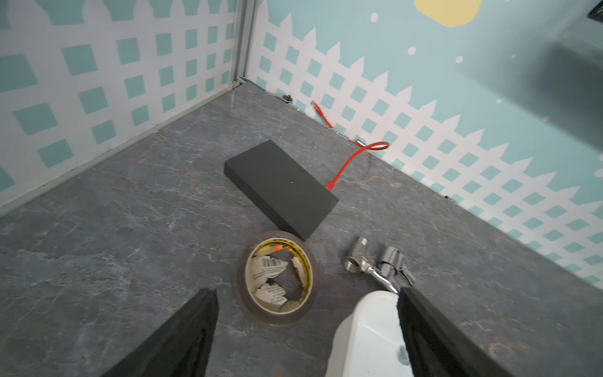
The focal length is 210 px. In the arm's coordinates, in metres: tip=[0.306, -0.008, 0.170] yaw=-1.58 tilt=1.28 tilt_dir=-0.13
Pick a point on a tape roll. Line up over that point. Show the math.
Tape roll: at (275, 314)
Where the gripper would land: (245, 358)
Offset right in the image ≈ 0.021 m
Offset up in the image ≈ 0.031 m
Image right, in the arm's axes = (cos(yaw), sin(yaw)) = (cos(-1.58), sin(-1.58)) = (-0.009, -1.000)
Image up, in the arm's axes = (-sin(yaw), cos(yaw)) = (1.000, -0.009)
Move = offset right × image right + offset up × image up = 0.021 × (-0.009, -1.000) + 0.031 × (1.000, -0.009) = (0.031, -0.021) m
New position = tip + move = (0.306, -0.008) + (0.031, -0.021) = (0.337, -0.029) m
Length of the move = √(0.031² + (-0.021)²) = 0.037 m
Lined up before moving (within 0.02 m)? 0.037 ≥ 0.02, so no
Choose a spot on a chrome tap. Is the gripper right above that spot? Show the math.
Chrome tap: at (388, 271)
Where the gripper would land: (245, 358)
Offset right in the image ≈ 0.177 m
Offset up in the image ≈ 0.095 m
Image right, in the arm's axes = (cos(yaw), sin(yaw)) = (cos(-1.58), sin(-1.58)) = (-0.009, -1.000)
Image up, in the arm's axes = (-sin(yaw), cos(yaw)) = (1.000, -0.009)
Move = offset right × image right + offset up × image up = 0.177 × (-0.009, -1.000) + 0.095 × (1.000, -0.009) = (0.093, -0.178) m
New position = tip + move = (0.306, -0.008) + (0.093, -0.178) = (0.399, -0.186) m
Length of the move = √(0.093² + (-0.178)²) = 0.201 m
Lined up (within 0.02 m)? 0.201 ≥ 0.02, so no
